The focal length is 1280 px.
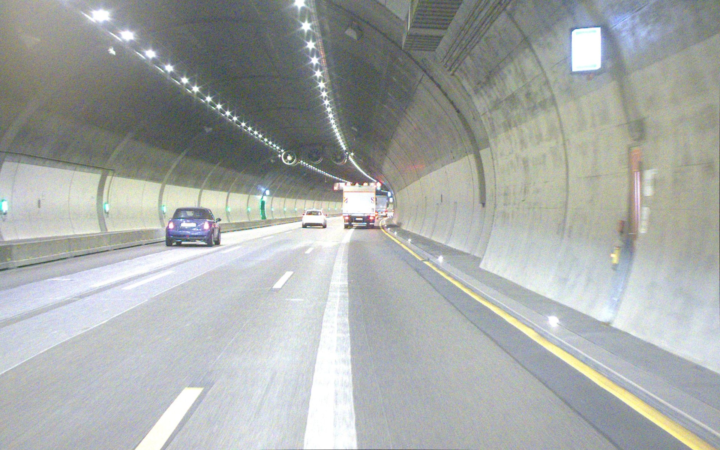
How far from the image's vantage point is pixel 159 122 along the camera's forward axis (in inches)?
2658

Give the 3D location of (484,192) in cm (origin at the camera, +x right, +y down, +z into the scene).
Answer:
(394, -84, 3989)

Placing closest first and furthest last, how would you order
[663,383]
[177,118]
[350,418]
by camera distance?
[350,418] < [663,383] < [177,118]

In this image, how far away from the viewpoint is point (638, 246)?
15.8m

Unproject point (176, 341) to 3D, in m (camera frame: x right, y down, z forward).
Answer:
(-2.01, 1.33, 14.26)

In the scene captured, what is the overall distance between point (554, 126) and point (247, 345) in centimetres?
949

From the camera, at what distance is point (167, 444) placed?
26.9ft

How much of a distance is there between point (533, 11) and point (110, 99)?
124 feet

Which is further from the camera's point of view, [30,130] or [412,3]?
[30,130]

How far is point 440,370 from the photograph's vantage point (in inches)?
473

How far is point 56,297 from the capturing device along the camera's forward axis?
20430 millimetres

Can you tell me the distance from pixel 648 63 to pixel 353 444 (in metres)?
7.57

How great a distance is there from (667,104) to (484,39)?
33.4 feet

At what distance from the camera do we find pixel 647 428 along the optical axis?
350 inches

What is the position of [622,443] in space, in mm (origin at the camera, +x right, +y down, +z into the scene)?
(1717, 1441, 8341)

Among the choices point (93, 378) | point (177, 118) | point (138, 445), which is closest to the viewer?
point (138, 445)

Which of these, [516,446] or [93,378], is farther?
[93,378]

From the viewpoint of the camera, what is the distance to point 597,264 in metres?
17.7

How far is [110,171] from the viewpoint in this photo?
64.6m

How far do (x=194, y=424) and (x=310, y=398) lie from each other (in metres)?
1.56

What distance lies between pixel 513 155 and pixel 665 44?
1428 centimetres

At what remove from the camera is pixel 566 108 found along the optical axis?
20.1m

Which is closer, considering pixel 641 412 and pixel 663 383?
pixel 641 412
